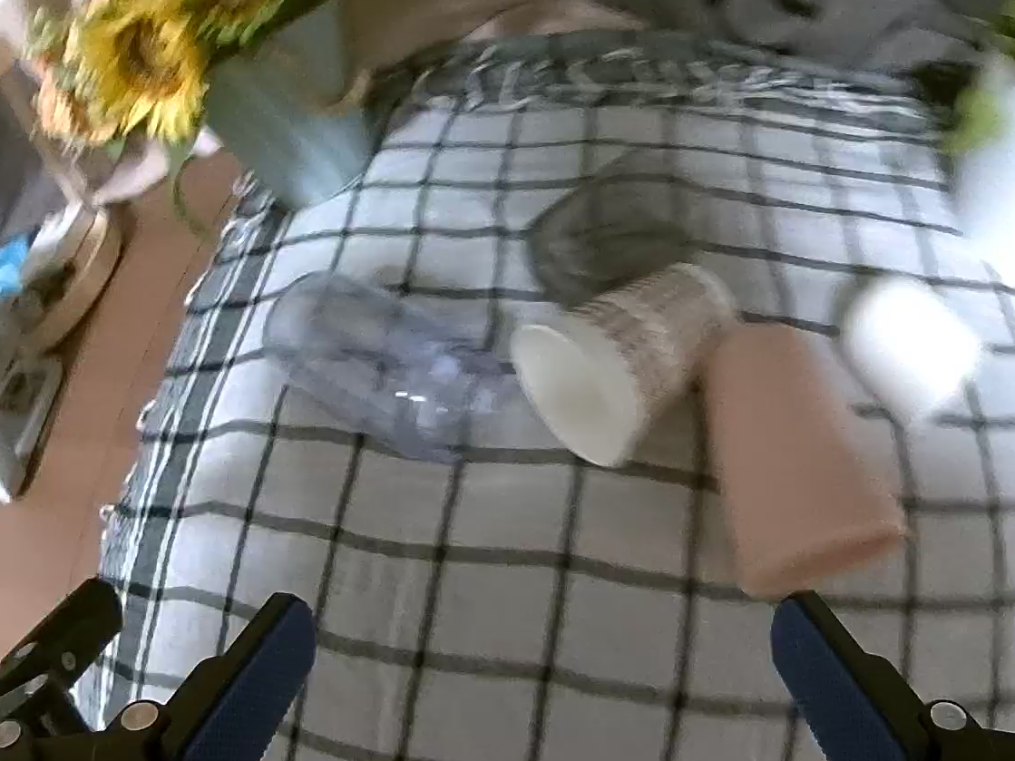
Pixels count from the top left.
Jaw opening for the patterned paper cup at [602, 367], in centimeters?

6.0

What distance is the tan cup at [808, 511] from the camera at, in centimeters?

18.9

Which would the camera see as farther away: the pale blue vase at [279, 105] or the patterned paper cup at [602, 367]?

pale blue vase

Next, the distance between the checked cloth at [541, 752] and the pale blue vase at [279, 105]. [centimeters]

41.5

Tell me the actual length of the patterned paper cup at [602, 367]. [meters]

0.098

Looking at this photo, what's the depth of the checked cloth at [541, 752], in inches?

8.8

